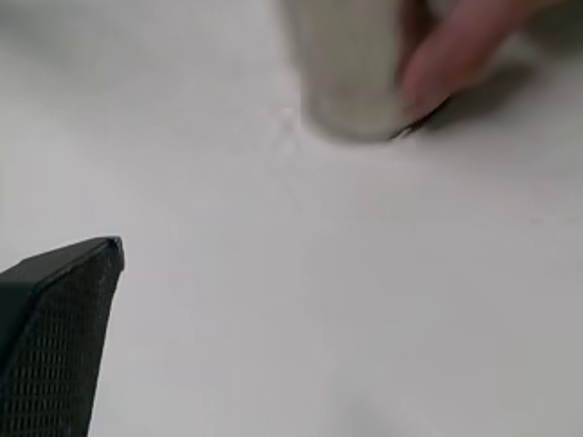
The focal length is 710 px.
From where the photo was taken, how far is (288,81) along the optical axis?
0.288 m

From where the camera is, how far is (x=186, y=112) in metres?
0.294

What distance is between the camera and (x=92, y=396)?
0.089 m

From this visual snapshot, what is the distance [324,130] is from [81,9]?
16.8 centimetres

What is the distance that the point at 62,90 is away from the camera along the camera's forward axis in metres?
0.328

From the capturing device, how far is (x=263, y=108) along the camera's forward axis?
0.930 ft

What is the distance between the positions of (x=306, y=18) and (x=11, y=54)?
19.5cm

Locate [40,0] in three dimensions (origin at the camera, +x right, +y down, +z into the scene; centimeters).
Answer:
(-13.4, -11.7, 37.6)

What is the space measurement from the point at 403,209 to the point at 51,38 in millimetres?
214

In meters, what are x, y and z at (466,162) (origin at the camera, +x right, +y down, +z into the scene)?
(0.060, -0.019, 0.244)

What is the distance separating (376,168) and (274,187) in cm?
3.8

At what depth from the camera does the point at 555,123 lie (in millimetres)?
242

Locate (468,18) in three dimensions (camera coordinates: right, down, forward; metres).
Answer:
(0.056, -0.063, 0.220)

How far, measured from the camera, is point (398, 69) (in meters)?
0.238

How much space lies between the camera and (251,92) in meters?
0.291

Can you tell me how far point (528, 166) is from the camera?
23.6cm

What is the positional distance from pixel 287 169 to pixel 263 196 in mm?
14
